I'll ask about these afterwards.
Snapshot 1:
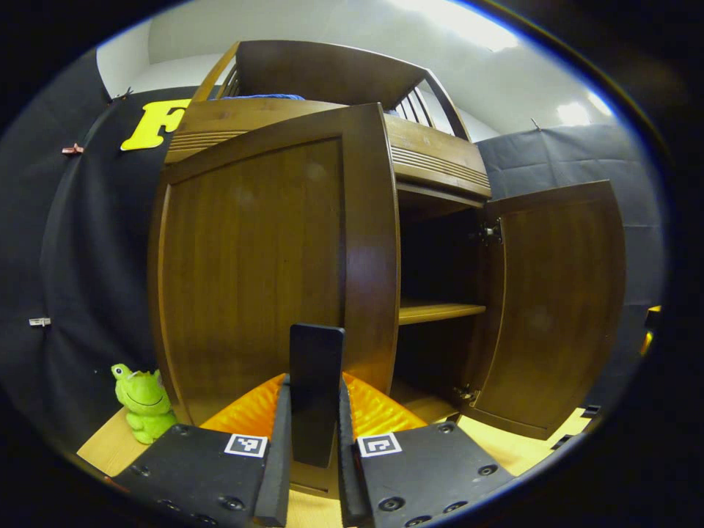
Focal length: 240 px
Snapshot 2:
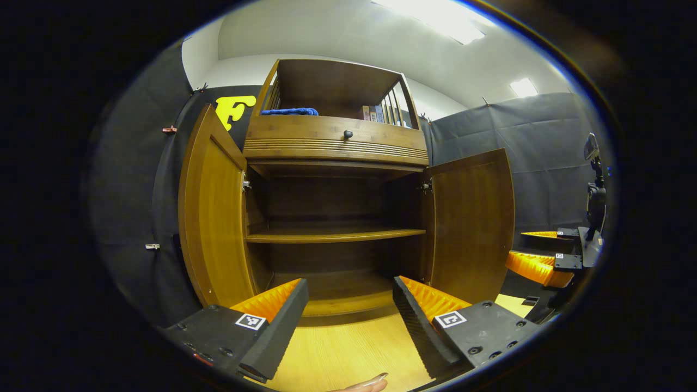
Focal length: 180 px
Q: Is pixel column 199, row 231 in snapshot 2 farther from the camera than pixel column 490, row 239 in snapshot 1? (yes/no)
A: no
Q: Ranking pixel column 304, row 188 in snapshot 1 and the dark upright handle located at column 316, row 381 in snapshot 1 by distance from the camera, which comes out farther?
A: pixel column 304, row 188 in snapshot 1
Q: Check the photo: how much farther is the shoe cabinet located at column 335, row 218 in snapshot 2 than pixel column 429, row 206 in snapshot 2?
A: 31.5 cm
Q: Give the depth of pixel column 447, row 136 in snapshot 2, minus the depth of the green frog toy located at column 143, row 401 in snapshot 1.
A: 97.2 cm
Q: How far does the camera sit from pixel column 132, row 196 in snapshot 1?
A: 49.9 cm
